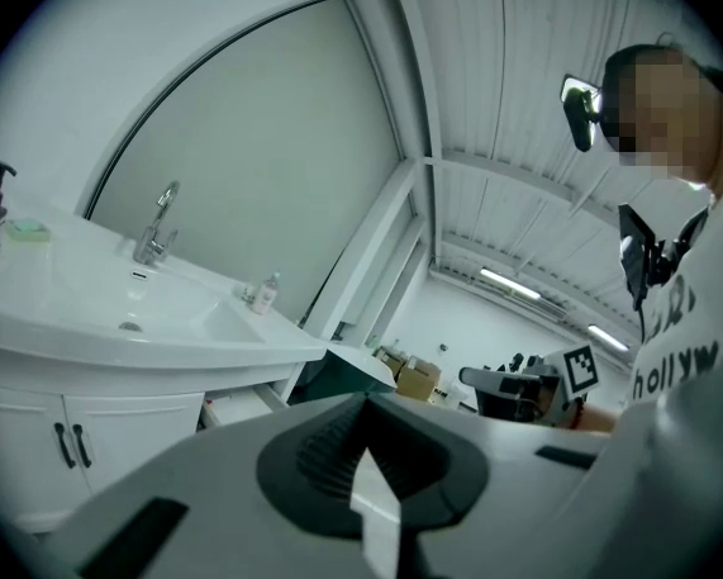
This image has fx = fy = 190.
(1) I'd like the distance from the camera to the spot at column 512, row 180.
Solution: 1.39 m
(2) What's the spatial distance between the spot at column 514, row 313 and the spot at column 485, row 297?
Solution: 0.81 m
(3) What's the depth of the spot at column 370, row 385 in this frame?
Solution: 1.05 m
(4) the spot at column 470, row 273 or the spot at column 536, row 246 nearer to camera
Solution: The spot at column 536, row 246
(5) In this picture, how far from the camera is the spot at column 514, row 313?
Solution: 3.44 m
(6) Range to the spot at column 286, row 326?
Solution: 0.69 m
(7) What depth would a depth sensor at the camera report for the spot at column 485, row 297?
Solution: 3.58 m
